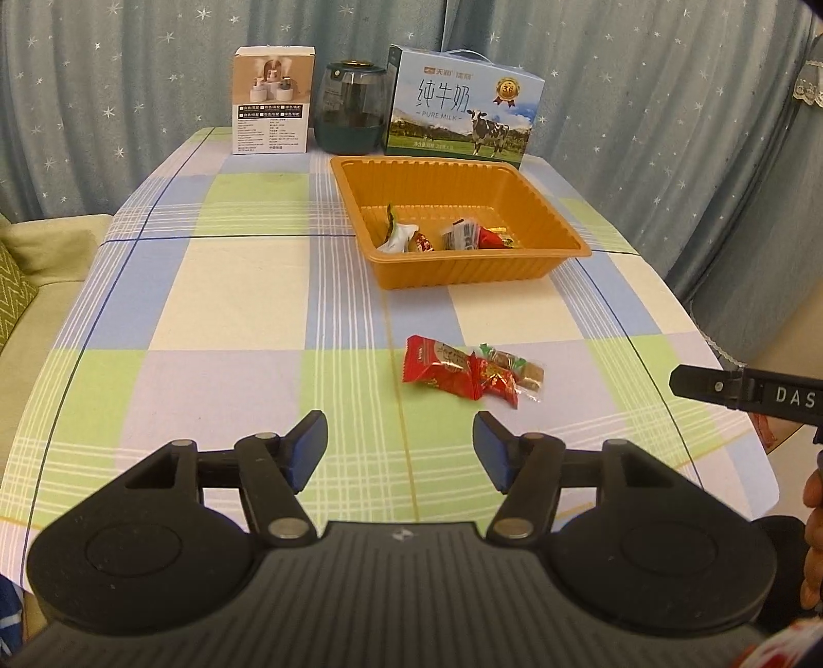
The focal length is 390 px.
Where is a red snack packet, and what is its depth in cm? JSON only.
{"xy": [432, 363], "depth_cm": 29.4}
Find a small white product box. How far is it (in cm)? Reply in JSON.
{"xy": [272, 77], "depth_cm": 49.6}
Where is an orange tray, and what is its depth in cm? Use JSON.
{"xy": [430, 193], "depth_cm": 50.6}
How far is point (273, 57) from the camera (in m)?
0.472
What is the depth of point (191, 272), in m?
0.364
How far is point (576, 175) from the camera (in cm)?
93.2
